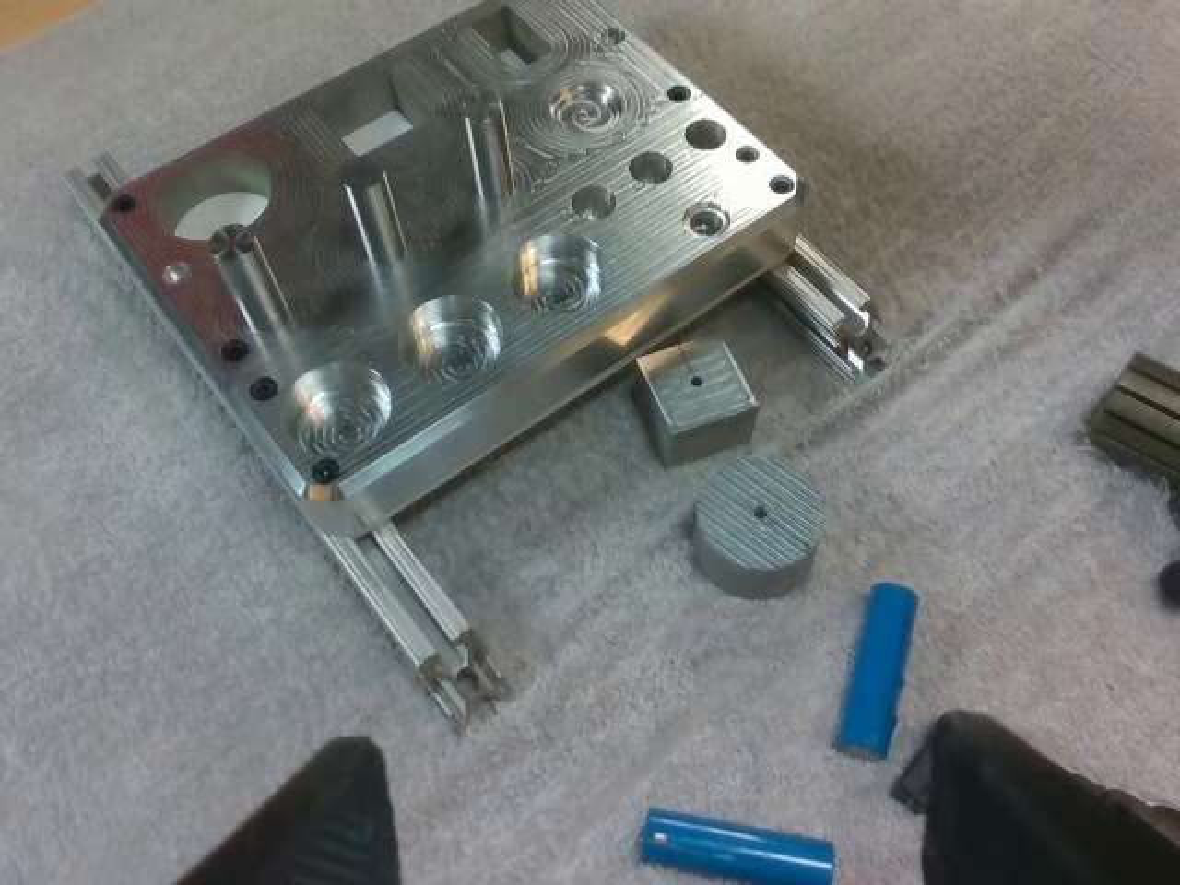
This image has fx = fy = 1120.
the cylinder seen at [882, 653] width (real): 1.8 centimeters
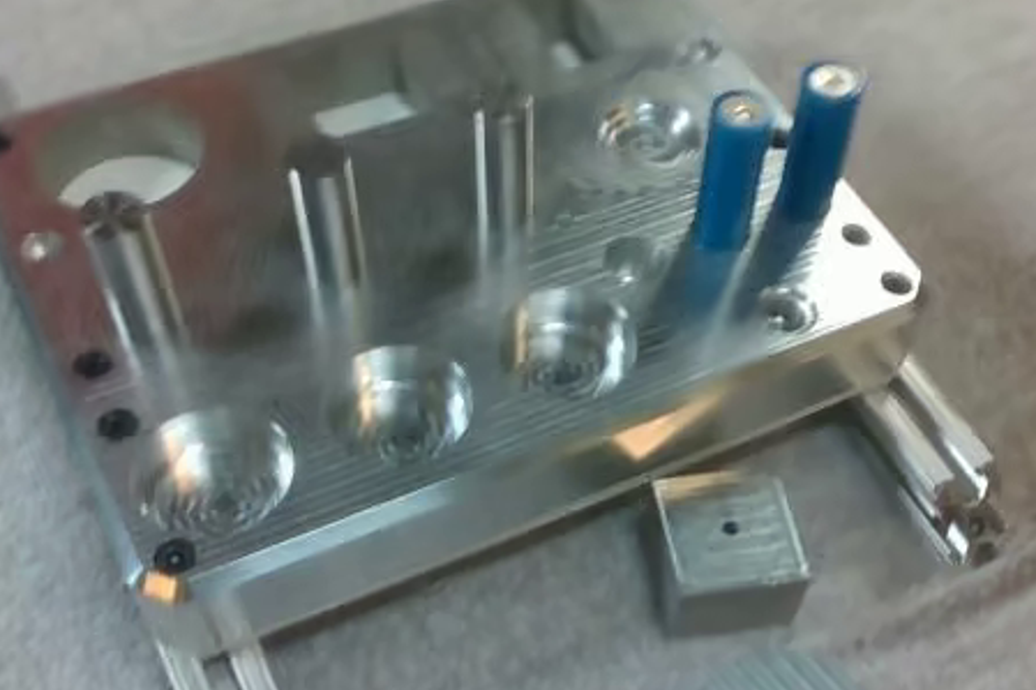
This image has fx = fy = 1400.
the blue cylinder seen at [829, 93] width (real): 1.7 centimeters
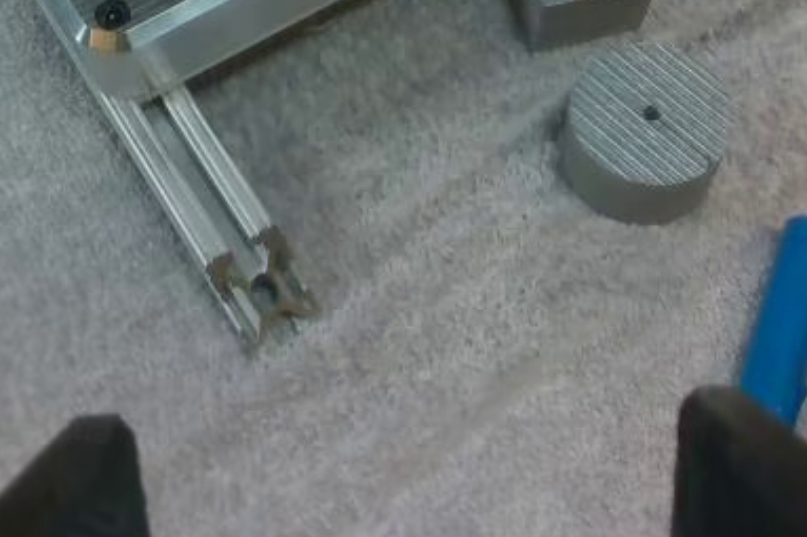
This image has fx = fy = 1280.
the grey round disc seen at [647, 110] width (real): 4.7 centimeters
